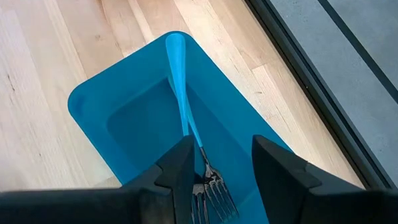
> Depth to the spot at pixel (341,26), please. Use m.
1.428 m
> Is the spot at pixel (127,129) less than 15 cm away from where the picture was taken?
nope
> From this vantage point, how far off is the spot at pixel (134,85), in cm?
23.4 cm
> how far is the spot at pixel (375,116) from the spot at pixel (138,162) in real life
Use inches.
56.2 in
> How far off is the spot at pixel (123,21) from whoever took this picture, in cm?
28.4 cm
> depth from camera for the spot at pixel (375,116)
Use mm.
1195 mm
